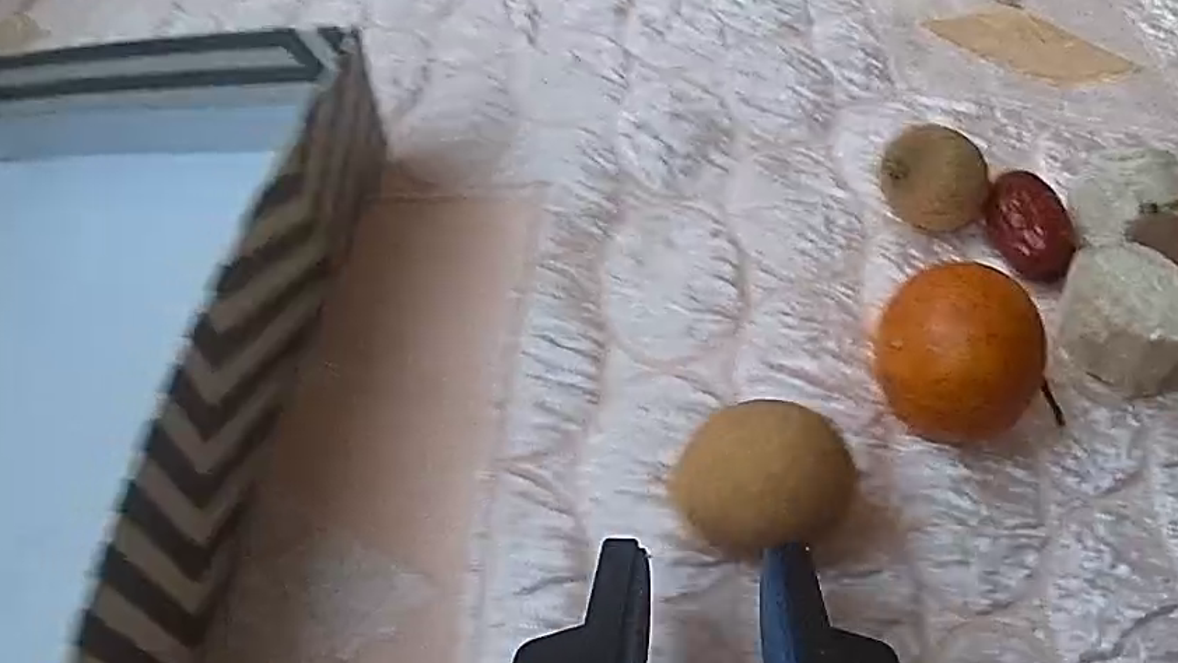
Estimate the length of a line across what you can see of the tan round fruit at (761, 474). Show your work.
True span ≈ 2.9 cm
Edge pixels: (670, 495), (849, 455)
Span in pixels = √((849 − 670)² + (495 − 455)²) = 183 px
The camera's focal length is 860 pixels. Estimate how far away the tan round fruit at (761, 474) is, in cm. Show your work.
Depth = focal length × true span / span in pixels = 860 × 2.9 / 183 = 13.6 cm
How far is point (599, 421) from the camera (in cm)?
15.8
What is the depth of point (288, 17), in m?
0.24
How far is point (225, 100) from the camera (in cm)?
18.3
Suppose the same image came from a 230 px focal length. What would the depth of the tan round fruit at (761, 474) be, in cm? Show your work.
Depth = focal length × true span / span in pixels = 230 × 2.9 / 183 = 3.6 cm
